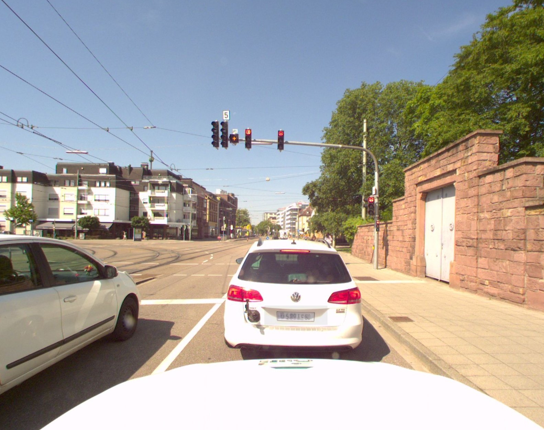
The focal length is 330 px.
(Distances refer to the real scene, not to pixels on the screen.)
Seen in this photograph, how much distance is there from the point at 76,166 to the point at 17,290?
77629mm

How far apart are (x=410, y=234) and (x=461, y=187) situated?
362cm

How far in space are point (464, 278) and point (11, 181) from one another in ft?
252

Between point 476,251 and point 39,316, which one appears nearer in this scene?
point 39,316

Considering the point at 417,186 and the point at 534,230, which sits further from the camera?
the point at 417,186

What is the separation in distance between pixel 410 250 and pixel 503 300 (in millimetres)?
5134

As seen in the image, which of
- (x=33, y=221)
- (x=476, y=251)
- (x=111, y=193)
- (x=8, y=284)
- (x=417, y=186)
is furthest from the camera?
(x=111, y=193)

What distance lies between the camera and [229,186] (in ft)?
91.5

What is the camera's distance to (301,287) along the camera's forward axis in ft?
12.0

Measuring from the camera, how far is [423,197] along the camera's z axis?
11.4 meters

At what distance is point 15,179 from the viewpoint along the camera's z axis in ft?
209

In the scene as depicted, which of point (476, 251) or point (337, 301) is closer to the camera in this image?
point (337, 301)

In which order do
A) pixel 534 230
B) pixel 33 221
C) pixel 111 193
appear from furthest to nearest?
pixel 111 193
pixel 33 221
pixel 534 230

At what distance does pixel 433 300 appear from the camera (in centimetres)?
691

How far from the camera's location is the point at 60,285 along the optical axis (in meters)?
3.49

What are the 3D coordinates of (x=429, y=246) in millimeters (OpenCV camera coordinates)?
(5284, 1047, 10903)

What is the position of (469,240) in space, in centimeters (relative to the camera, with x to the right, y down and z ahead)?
(488, 61, 802)

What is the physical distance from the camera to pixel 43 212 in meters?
66.7

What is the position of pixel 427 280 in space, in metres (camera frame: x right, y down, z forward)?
(4.86, 2.03, 10.14)

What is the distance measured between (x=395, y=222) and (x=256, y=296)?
1123 centimetres

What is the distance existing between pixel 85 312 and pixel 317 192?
2282 centimetres

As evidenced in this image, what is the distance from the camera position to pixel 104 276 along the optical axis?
14.3ft

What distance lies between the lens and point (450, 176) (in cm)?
927
